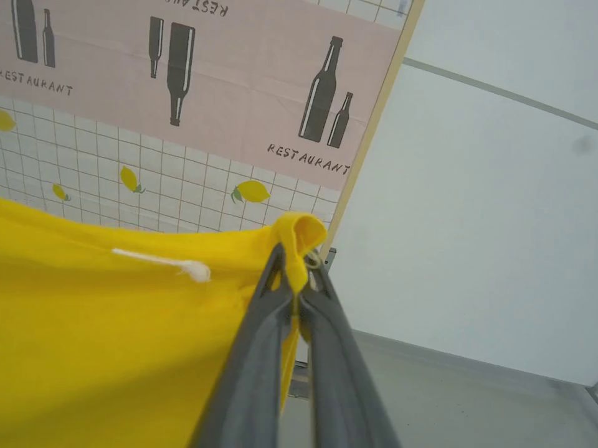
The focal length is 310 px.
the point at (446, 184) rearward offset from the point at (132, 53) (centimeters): 24.9
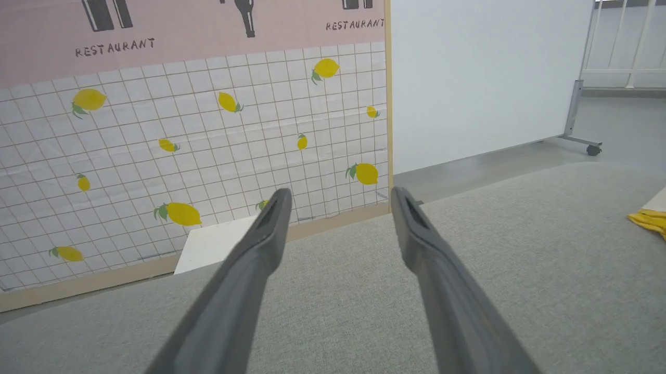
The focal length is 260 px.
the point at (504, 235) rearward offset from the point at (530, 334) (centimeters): 10.9
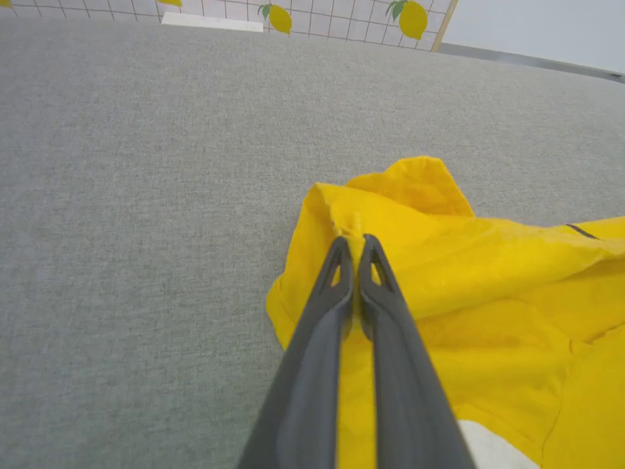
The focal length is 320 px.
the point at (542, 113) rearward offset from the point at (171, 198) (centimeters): 11.5
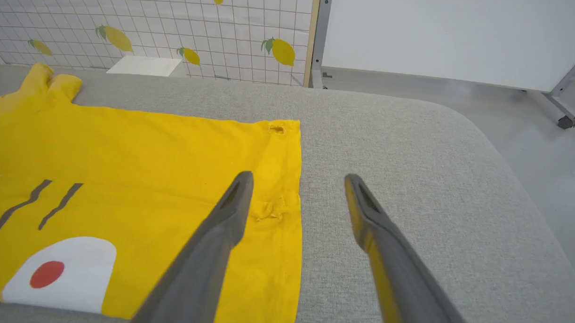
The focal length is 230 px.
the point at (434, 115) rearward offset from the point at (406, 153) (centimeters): 7.3
